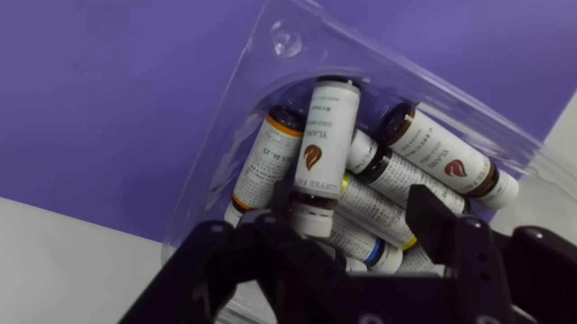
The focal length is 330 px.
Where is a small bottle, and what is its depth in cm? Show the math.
Pixel: (365, 207)
Endpoints: (366, 229), (386, 198)
Size in the image = sqrt((386 - 366)^2 + (229 - 198)^2) = 37 px
Actual size ≈ 2.2 cm
Distance = focal length * actual size / size in the image = 330 * 2.2 / 37 = 19.6 cm
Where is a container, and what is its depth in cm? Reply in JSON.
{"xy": [303, 47], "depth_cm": 17.5}
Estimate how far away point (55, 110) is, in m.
0.201
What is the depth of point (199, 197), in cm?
22.0
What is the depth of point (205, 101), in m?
0.192
